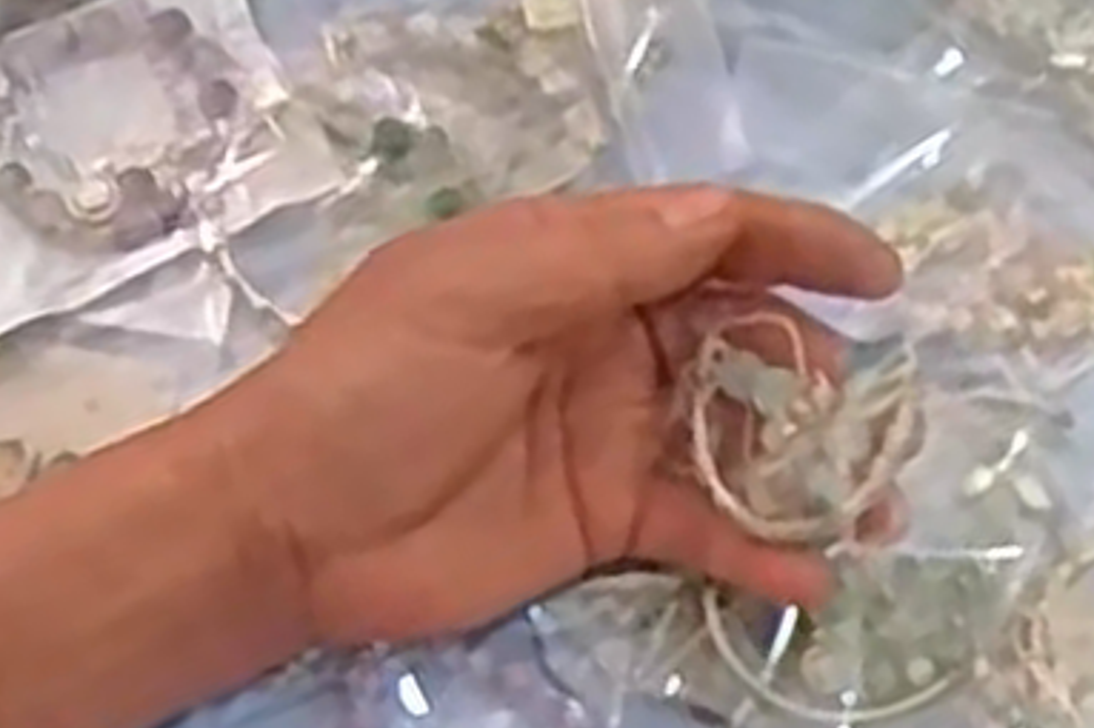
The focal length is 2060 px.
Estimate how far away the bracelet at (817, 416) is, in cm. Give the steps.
Opposite edges: (684, 427), (923, 427)
Physical span ~ 4.8 cm
Span in pixels = 923 - 684 = 239 px
Depth = focal length * physical span / span in pixels = 2060 * 4.8 / 239 = 41.4 cm
